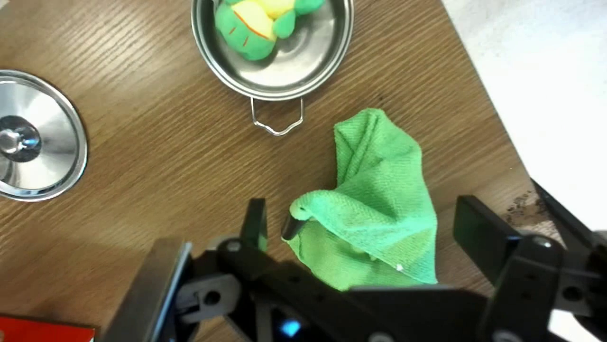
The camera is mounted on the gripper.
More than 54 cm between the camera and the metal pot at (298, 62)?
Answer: nope
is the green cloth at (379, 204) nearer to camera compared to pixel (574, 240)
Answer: yep
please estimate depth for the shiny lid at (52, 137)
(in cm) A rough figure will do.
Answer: 25 cm
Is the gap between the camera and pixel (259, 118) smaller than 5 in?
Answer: nope
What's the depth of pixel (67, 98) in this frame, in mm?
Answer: 251 mm
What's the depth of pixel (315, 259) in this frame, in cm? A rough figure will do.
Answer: 25 cm
